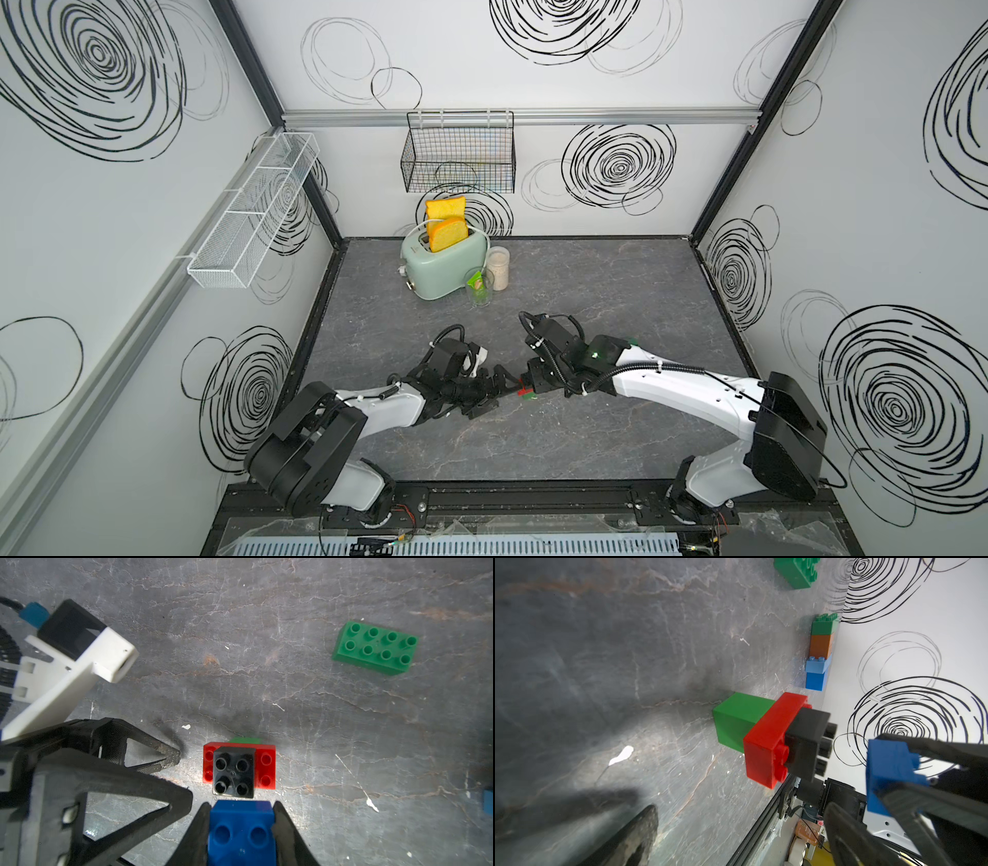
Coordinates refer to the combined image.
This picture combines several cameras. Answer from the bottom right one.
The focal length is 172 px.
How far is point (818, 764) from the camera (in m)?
0.102
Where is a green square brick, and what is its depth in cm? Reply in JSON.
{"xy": [740, 718], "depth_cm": 11.9}
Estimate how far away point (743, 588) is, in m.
0.130
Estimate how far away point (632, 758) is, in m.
0.088
